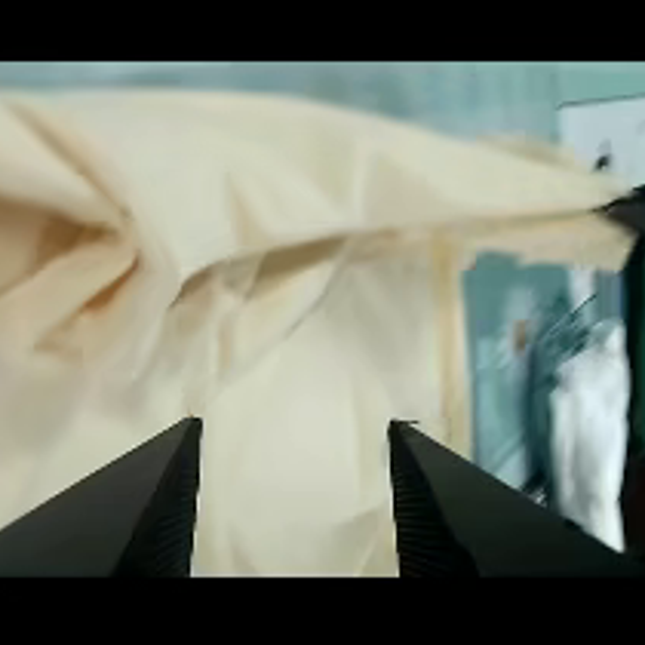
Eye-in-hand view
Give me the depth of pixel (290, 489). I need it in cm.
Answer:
47.8 centimetres
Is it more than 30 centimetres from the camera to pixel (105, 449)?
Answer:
yes
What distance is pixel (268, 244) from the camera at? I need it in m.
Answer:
0.439 metres
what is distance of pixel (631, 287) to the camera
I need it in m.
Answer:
1.057 metres
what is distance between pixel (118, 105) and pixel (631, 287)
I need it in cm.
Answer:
88.8 centimetres
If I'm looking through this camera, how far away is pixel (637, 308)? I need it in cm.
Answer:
107.2 centimetres
